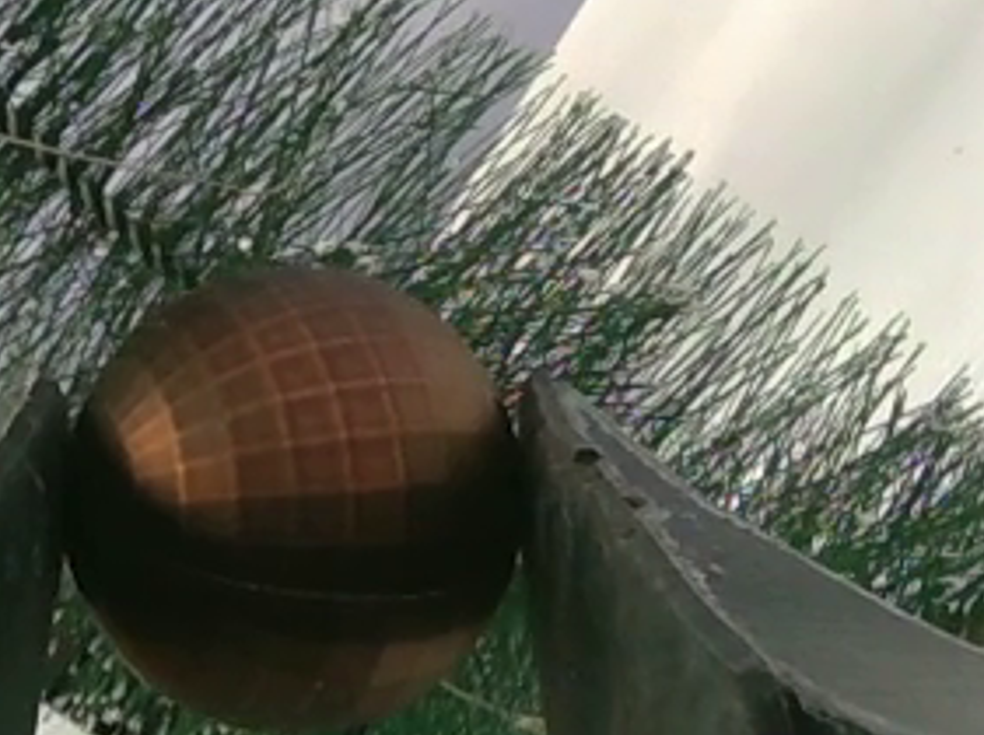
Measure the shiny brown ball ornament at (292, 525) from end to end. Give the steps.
True size ~ 4.5 cm
Edge pixels: (292, 271), (292, 729)
Apparent size = 729 - 271 = 458 px
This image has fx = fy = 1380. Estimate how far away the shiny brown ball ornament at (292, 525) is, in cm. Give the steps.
Distance from the camera = focal length * true size / apparent size = 1380 * 4.5 / 458 = 13.6 cm
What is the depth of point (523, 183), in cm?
19.3
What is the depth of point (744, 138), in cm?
46.2
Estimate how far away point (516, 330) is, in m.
0.193
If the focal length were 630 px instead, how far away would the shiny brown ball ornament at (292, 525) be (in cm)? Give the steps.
Distance from the camera = focal length * true size / apparent size = 630 * 4.5 / 458 = 6.2 cm
